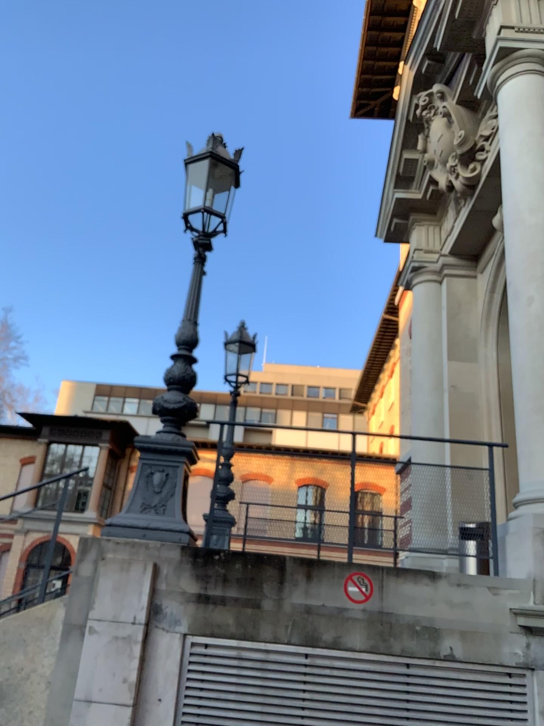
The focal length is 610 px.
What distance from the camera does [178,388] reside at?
4.93 meters

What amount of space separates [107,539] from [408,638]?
6.98 ft

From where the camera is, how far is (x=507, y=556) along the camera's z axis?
4.24 m

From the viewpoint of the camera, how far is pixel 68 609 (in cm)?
401

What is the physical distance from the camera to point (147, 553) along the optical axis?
416 centimetres

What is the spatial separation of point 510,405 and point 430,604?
1.74 metres

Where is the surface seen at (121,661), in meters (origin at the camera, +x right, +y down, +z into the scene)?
(-0.95, 1.93, 3.85)

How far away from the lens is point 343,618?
402cm

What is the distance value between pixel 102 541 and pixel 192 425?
1.17 meters

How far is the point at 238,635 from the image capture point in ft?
13.1

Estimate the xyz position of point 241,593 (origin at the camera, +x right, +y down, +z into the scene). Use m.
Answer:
(-0.20, 1.59, 4.07)

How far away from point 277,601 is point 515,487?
2.07 metres

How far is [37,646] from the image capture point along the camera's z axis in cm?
408

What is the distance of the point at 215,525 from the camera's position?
4.64m

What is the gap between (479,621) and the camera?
157 inches

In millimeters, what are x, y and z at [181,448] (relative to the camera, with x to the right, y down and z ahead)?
(-698, 721, 4727)
